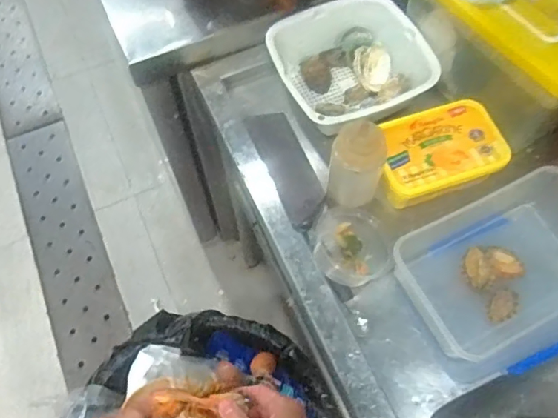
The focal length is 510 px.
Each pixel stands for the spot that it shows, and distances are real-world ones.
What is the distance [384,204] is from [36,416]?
110.3 centimetres

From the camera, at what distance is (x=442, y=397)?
0.609 m

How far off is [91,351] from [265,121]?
95.5 centimetres

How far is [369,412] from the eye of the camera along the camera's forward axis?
1.926 ft

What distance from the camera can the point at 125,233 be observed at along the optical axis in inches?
61.70

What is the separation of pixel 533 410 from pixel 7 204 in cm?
152.6

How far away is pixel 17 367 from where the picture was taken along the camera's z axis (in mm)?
1364

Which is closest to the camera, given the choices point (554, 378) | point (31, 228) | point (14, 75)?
point (554, 378)

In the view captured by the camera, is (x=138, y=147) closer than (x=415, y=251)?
No

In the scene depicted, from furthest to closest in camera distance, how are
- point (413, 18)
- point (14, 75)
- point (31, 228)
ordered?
point (14, 75)
point (31, 228)
point (413, 18)

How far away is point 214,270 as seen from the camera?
1.490m

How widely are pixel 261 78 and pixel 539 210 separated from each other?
0.467 meters

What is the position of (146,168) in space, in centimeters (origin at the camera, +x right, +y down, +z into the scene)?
(-43.6, -13.3, 168.0)

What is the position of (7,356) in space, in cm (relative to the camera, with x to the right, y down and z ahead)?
(-73.2, 39.6, 137.4)

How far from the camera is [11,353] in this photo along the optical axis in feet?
4.528

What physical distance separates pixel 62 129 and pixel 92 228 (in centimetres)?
41.5

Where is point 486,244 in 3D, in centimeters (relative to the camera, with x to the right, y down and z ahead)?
(27.8, 4.8, 68.5)

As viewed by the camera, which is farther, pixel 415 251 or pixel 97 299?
pixel 97 299

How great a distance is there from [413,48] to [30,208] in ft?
4.281

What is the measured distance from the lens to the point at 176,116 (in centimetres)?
93.2

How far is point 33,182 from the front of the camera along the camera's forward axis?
1.642 metres

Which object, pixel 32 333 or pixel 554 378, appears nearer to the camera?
pixel 554 378

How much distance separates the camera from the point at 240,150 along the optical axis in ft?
2.483
